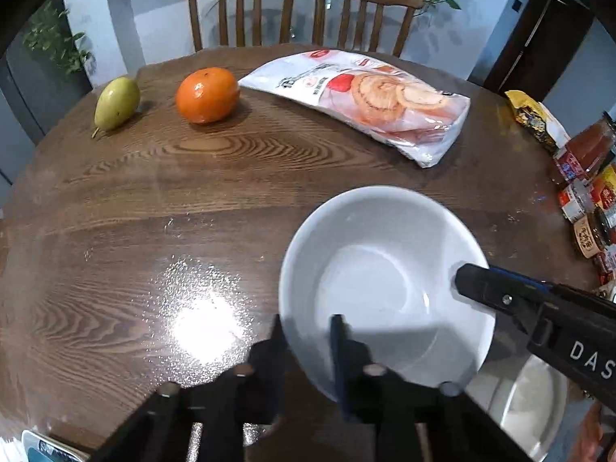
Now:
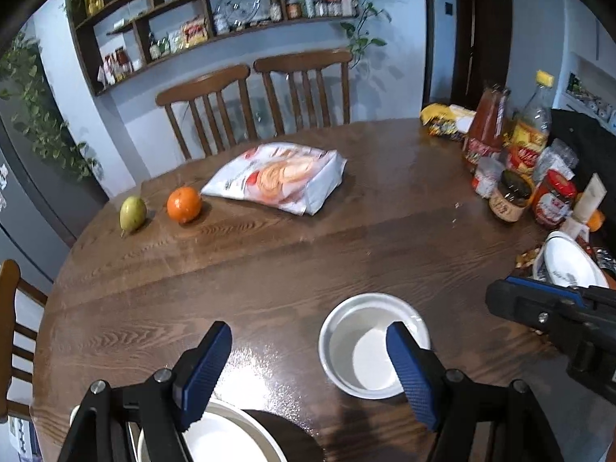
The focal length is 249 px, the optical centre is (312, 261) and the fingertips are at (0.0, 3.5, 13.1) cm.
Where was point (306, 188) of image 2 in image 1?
[444, 131]
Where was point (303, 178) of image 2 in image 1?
[440, 114]
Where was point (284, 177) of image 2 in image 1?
[406, 100]
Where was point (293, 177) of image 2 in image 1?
[422, 106]
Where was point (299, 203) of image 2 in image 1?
[425, 148]
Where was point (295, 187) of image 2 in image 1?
[425, 122]
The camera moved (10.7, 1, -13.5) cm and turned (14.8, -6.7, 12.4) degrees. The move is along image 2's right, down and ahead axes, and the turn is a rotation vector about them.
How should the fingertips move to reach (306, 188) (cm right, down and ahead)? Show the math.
Match in image 1: (444, 131)
Lens distortion: too large to triangulate
Depth ≈ 29.8 cm
Right of the camera ≈ -0.8 cm
Down from the camera ≈ -8.9 cm
Offset = (right, down, depth) - fingertips = (-0.8, -8.9, 29.8) - (0.0, 3.5, 13.1) = (-0.8, -12.4, 16.7) cm
Between the fingers? no
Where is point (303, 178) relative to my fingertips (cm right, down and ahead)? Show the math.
Match in image 1: (440, 114)
Lens distortion: too large to triangulate
Depth ≈ 30.2 cm
Right of the camera ≈ -1.1 cm
Down from the camera ≈ -10.5 cm
Offset = (right, down, depth) - fingertips = (-1.1, -10.5, 30.2) - (0.0, 3.5, 13.1) = (-1.1, -14.0, 17.1) cm
Between the fingers? no
